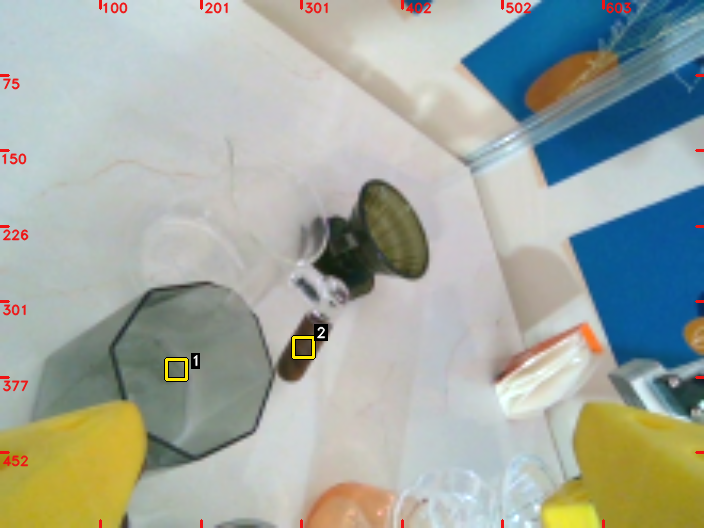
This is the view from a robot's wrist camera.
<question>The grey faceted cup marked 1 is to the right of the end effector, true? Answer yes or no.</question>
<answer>no</answer>
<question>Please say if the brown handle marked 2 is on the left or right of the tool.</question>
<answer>left</answer>
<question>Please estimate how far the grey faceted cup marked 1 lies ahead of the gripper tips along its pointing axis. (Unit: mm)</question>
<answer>161 millimetres</answer>
